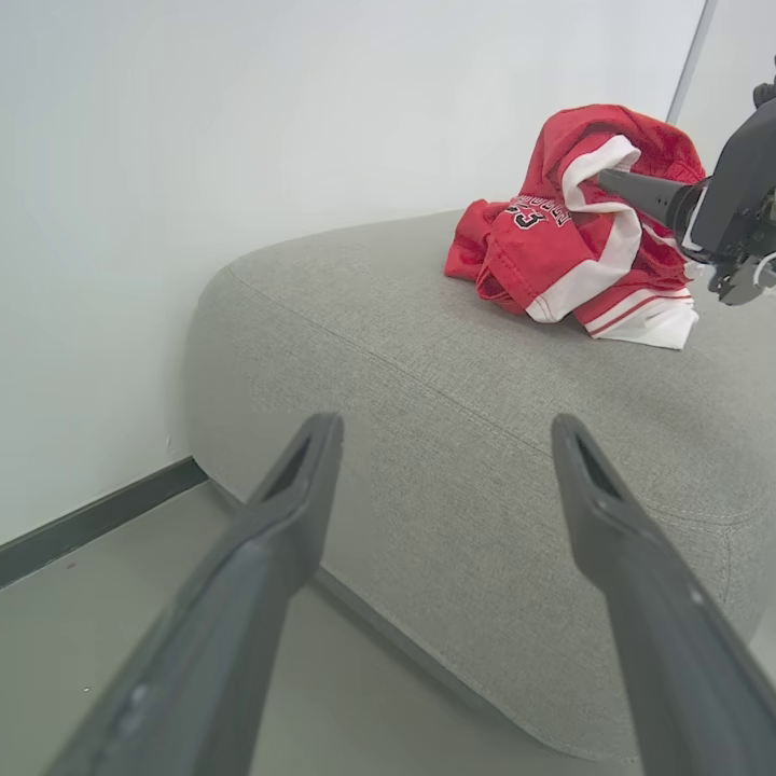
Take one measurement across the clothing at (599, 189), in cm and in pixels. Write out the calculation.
Actual size ≈ 17.0 cm
Edges: (564, 318), (622, 107)
Size in the image = sqrt((622 - 564)^2 + (318 - 107)^2) = 219 px
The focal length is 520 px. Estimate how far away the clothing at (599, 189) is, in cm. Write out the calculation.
Distance = focal length * actual size / size in the image = 520 * 17.0 / 219 = 40.4 cm
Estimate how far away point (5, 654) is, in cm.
48.3
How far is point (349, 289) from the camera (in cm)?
46.3
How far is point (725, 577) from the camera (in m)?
0.328
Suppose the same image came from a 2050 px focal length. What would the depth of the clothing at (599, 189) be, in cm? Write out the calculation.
Distance = focal length * actual size / size in the image = 2050 * 17.0 / 219 = 159.1 cm
